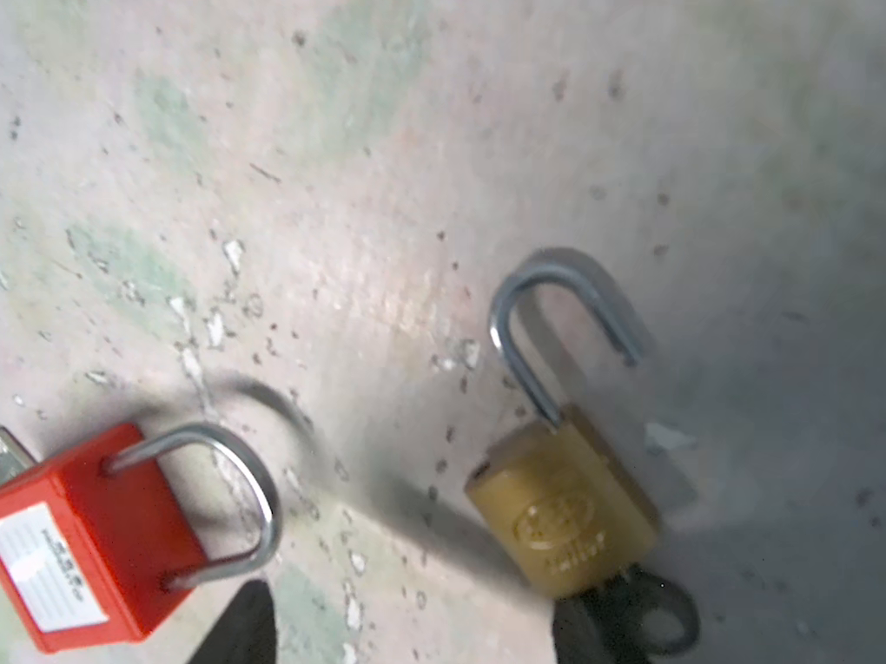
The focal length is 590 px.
how far r the fingers from the red plastic padlock @ (90, 542)
Answer in cm. Answer in JSON. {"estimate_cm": 6.7}
how far r the fingers from the small brass padlock @ (559, 511)
Answer in cm. Answer in JSON. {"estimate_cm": 3.2}
how far r the fingers from the dark-headed key @ (664, 615)
Answer in cm. Answer in JSON. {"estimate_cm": 4.0}
